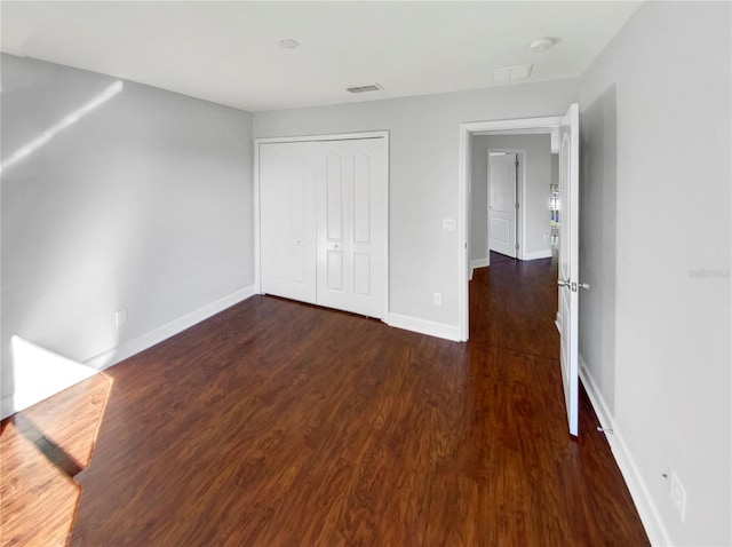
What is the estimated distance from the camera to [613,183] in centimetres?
225

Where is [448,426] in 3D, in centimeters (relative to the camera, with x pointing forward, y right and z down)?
(246, 52, 96)

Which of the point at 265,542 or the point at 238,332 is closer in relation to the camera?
the point at 265,542

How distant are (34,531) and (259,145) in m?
4.25

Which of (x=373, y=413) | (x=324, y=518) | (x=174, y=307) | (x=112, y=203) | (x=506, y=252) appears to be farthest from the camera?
(x=506, y=252)

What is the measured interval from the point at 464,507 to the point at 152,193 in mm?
3562

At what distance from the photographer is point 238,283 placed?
5.00 m

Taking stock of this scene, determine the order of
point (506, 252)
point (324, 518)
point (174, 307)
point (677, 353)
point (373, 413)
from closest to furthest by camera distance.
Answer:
1. point (677, 353)
2. point (324, 518)
3. point (373, 413)
4. point (174, 307)
5. point (506, 252)

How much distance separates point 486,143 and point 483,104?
12.7 feet

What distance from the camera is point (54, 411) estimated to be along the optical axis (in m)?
2.72

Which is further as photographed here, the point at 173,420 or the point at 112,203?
the point at 112,203

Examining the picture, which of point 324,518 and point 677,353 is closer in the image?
point 677,353

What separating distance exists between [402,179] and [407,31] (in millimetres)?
1787

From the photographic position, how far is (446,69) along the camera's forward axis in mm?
2996

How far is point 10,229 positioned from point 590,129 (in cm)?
400

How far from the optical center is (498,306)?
502cm

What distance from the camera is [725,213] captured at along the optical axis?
1.17 m

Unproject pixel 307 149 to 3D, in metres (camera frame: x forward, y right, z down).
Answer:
(4.66, -0.70, -1.47)

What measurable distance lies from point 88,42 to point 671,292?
3422mm

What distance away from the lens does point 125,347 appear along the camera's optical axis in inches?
138

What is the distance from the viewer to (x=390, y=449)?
7.36 feet

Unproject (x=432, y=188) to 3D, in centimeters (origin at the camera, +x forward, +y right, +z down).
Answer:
(386, 66, -83)

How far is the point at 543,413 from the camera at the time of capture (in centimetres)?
258
